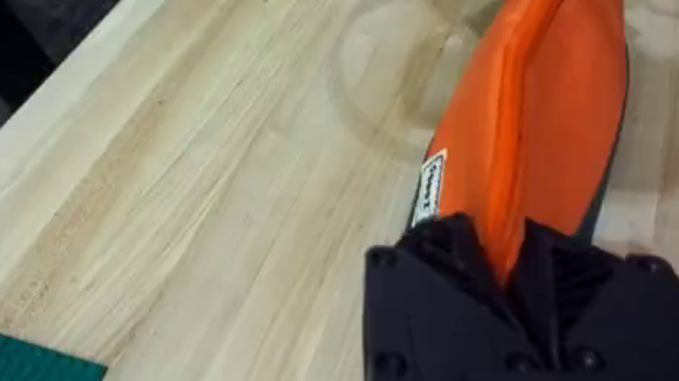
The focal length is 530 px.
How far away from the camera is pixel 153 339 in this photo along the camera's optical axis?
0.876ft

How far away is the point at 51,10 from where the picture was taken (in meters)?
2.01

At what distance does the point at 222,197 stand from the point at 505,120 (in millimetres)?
189

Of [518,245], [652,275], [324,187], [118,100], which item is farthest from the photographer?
[118,100]

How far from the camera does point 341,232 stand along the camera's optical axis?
0.29 m

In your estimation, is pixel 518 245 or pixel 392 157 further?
pixel 392 157

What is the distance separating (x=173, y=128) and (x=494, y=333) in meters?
0.28

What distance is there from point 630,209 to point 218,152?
0.24 meters

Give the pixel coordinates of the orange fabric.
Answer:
(547, 81)

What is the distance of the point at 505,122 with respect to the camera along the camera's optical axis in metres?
0.17

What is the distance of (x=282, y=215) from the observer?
0.975 ft

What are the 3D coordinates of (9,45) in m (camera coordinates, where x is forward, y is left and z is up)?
(1.206, 0.741, 0.326)

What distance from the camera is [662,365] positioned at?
3.89 inches

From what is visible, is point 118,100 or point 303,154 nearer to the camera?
point 303,154

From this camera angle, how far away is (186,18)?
0.41 m

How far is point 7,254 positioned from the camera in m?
0.31

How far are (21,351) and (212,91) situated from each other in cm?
18.8

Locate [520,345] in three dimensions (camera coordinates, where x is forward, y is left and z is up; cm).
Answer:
(10.5, -3.6, -3.1)
